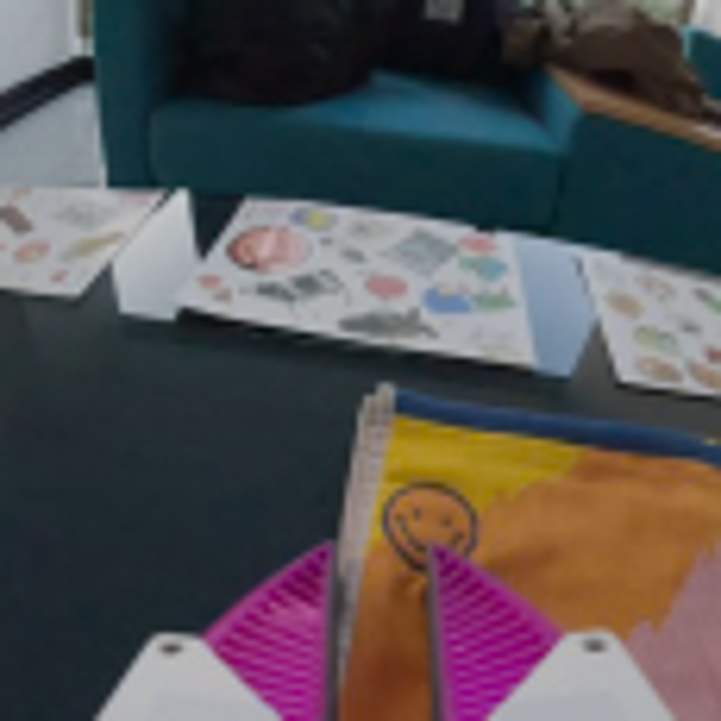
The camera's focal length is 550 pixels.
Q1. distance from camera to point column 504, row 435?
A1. 24.7 cm

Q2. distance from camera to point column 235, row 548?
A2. 20.5 cm

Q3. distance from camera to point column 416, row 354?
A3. 30.1 cm

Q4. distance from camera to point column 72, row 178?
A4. 156.8 cm

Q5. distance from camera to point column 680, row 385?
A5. 29.9 cm

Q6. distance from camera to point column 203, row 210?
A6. 40.8 cm

